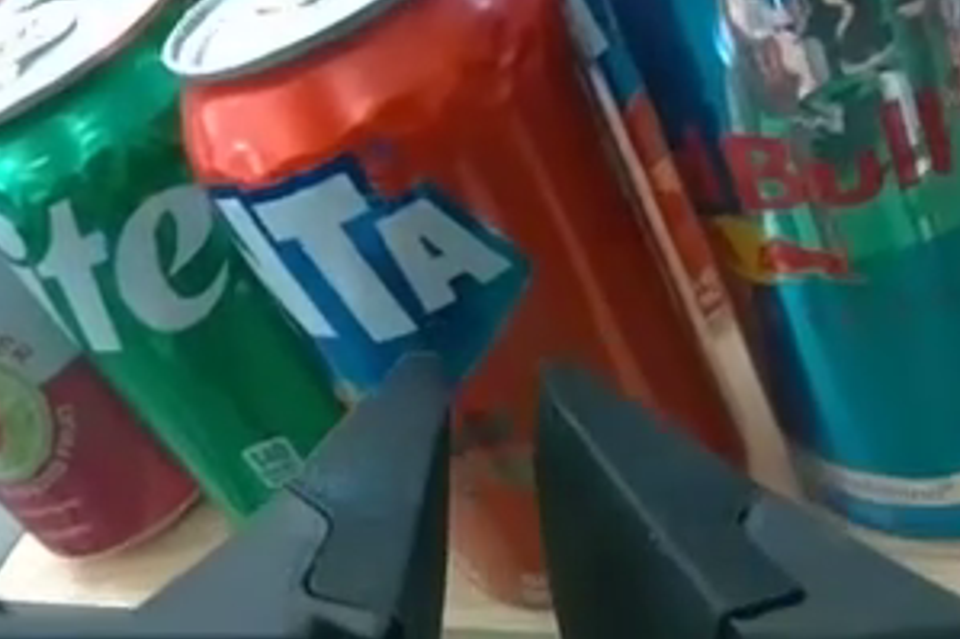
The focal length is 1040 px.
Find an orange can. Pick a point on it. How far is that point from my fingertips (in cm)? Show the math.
Where the fingertips would meet: at (490, 400), depth: about 11.0 cm
Orange can: at (418, 181), depth: about 14.2 cm
Ahead = object depth - fingertip depth = 14.2 - 11.0 = 3.2 cm
Right of the fingertips: about -0.7 cm
Down from the fingertips: about -2.4 cm
Distance = sqrt(ahead^2 + right^2 + down^2) = sqrt(3.2^2 + (-0.7)^2 + (-2.4)^2) = 4.1 cm
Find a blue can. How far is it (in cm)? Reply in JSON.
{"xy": [868, 113], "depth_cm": 13.3}
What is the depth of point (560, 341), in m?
0.16
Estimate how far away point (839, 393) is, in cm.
16.2
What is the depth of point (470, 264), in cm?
14.9
